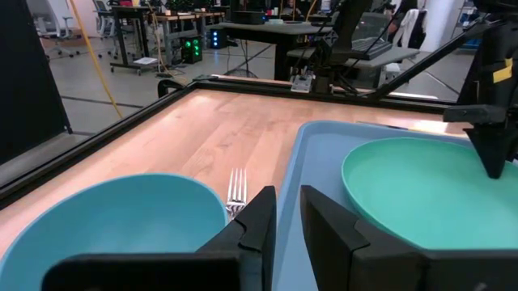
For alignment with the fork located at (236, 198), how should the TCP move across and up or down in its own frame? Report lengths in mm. left by 44 millimetres, down by 129 millimetres
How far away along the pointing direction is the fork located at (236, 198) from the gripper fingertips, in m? 0.213 metres
